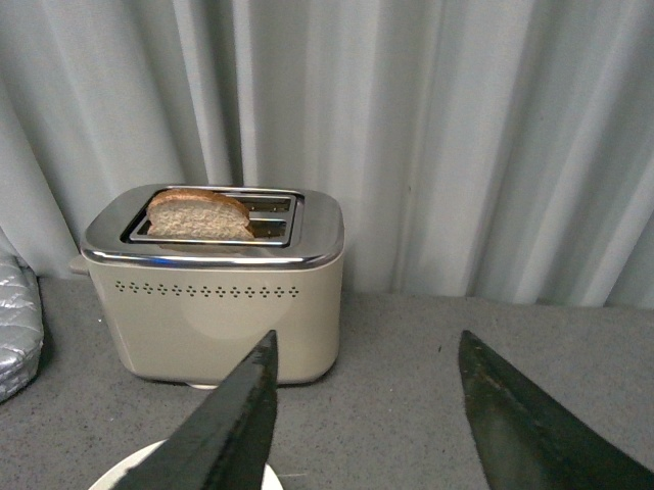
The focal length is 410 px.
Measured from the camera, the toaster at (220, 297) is thirty-eight centimetres away.
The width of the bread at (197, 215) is five centimetres.
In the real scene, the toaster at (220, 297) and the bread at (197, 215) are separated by eight centimetres, point to point.
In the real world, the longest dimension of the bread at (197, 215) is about nine centimetres.
